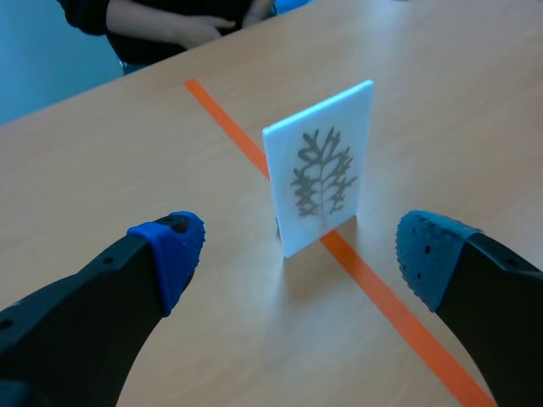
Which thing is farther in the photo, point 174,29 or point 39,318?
point 174,29

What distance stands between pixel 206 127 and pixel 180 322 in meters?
0.265

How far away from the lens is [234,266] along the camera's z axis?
1.071 feet

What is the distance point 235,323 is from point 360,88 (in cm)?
21.6

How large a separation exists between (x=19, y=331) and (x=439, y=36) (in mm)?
623

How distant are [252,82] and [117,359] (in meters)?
0.480

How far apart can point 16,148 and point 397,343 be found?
0.557 m

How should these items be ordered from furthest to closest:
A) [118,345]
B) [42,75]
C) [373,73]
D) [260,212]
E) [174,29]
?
[42,75] → [174,29] → [373,73] → [260,212] → [118,345]

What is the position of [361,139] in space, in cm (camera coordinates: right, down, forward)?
(6.8, -5.6, 26.4)

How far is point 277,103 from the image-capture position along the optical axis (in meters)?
0.467

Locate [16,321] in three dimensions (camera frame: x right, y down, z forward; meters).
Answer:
(-0.048, 0.021, 0.061)

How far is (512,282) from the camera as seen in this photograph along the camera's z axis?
77mm

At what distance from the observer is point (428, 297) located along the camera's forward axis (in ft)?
0.355

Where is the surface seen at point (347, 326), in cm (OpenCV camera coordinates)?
(6.1, 9.9, 28.0)

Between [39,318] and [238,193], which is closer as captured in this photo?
[39,318]

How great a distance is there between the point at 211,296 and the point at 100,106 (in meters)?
0.383

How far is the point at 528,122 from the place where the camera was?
1.276ft

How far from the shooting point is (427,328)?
0.889 ft

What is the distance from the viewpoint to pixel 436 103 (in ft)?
1.401

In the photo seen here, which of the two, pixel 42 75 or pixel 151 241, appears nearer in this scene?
pixel 151 241

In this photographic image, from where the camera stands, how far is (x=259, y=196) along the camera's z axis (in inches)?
14.72

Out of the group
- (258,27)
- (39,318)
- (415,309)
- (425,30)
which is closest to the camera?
(39,318)

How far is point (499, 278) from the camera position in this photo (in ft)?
0.263
